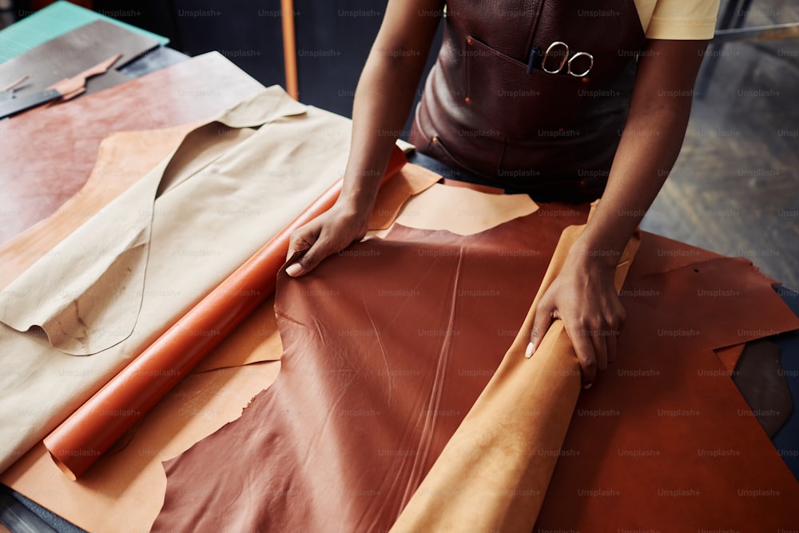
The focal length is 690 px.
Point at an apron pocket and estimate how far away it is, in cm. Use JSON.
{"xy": [519, 93], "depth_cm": 91.7}
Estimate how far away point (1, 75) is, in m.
1.173
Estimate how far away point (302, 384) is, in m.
0.752
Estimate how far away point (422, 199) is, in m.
1.013
